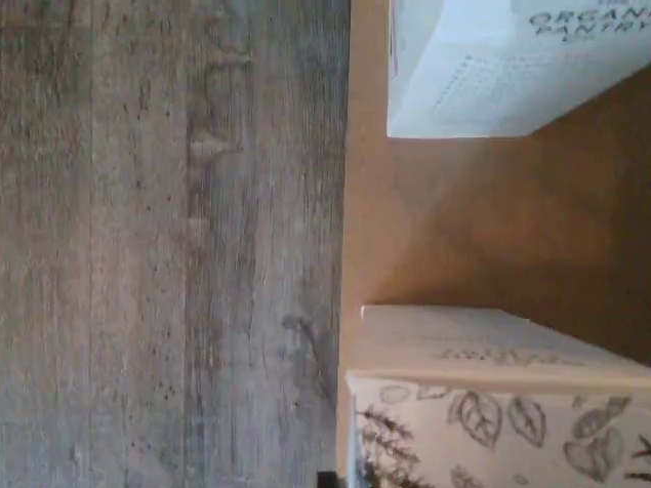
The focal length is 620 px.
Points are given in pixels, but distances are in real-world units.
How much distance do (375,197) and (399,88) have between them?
7.2 centimetres

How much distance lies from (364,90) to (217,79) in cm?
11.1

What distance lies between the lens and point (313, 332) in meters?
0.37

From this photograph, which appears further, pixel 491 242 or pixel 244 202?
pixel 244 202

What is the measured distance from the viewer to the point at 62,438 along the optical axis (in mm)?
367

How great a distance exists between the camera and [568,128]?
28.8 cm

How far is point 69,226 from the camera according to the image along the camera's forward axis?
0.37 metres

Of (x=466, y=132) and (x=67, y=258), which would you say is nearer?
(x=466, y=132)

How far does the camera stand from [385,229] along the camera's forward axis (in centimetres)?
29.2

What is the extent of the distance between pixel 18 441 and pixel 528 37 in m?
0.36

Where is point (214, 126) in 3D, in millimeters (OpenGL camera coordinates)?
(-65, 69, -365)

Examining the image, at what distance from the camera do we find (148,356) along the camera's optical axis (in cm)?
36.6

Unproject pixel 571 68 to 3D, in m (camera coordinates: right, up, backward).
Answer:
(0.066, 0.047, -0.167)

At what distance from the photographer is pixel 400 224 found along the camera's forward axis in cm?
29.2

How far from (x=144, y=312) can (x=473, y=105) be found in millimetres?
234

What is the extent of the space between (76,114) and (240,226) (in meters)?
0.11

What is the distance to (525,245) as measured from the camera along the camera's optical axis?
0.950 ft

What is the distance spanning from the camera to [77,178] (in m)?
0.36

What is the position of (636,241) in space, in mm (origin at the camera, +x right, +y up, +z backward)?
(145, 1, -288)

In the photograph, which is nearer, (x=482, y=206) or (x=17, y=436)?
(x=482, y=206)

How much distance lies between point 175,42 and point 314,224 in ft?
0.43
